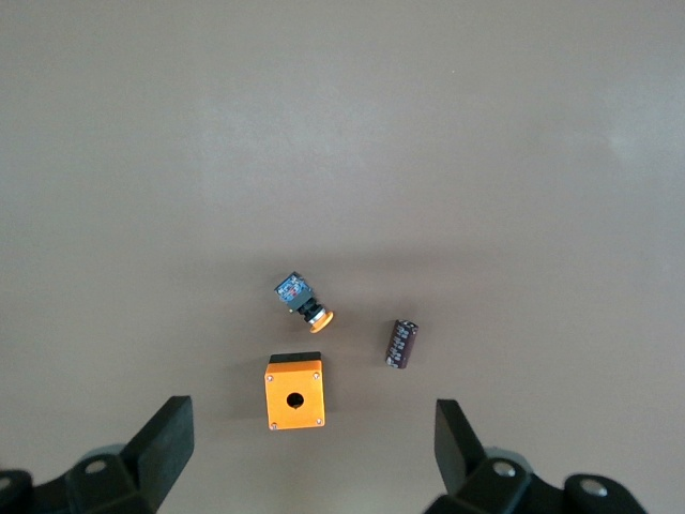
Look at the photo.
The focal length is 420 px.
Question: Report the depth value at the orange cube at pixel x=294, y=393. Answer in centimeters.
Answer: 53.8cm

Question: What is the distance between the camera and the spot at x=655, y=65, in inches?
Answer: 21.5in

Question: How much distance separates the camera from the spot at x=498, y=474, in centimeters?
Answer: 10.2cm

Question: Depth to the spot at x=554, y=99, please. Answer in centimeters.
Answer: 54.5cm

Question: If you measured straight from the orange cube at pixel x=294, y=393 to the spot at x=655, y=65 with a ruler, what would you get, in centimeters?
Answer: 64.5cm

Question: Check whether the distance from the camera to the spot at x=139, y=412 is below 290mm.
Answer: no

